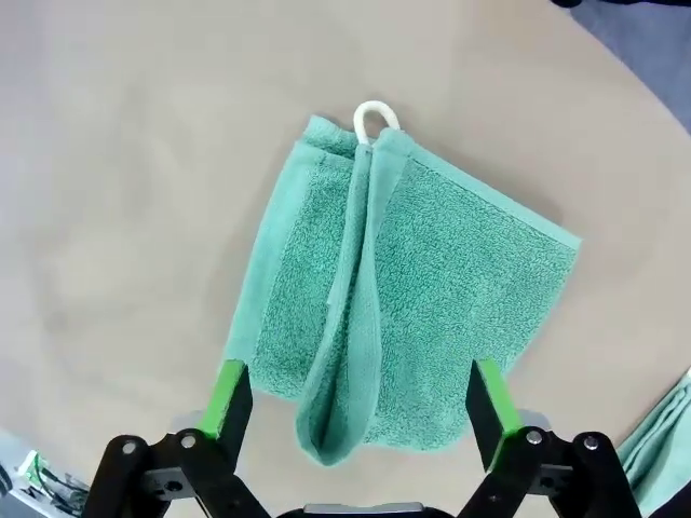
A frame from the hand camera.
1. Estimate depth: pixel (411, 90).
about 0.203 metres
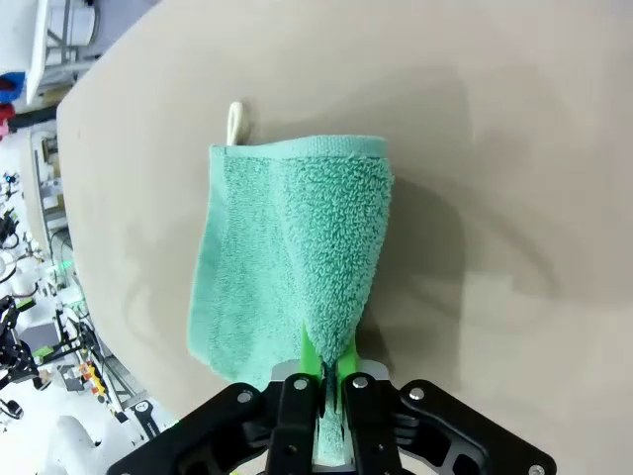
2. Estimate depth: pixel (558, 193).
about 0.132 metres
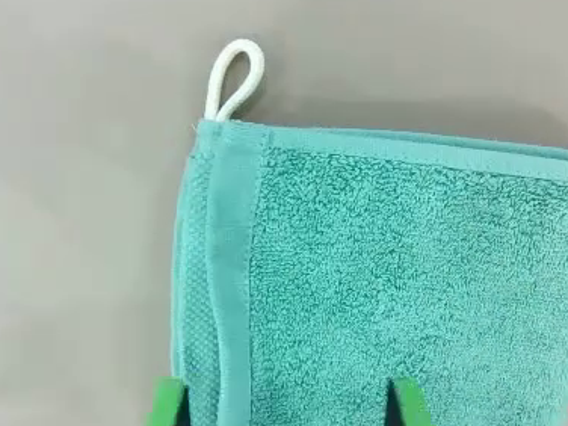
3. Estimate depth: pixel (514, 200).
about 0.175 metres
